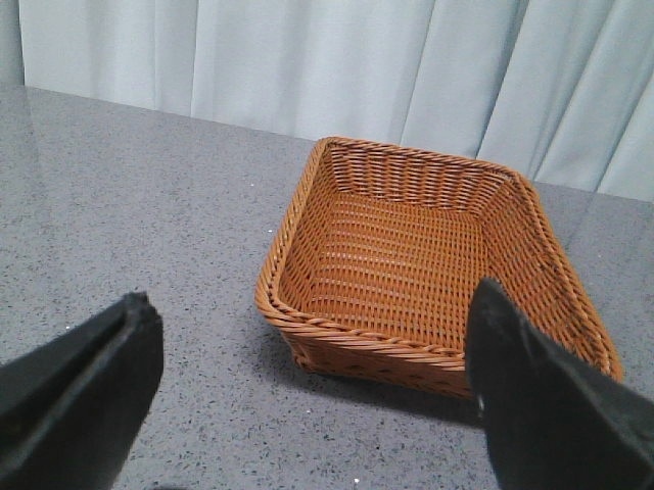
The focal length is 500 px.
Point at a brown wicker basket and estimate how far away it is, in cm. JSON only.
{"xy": [409, 254], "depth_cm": 50.2}
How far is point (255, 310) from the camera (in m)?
0.41
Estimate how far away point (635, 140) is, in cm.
70.8
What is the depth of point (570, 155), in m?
0.73
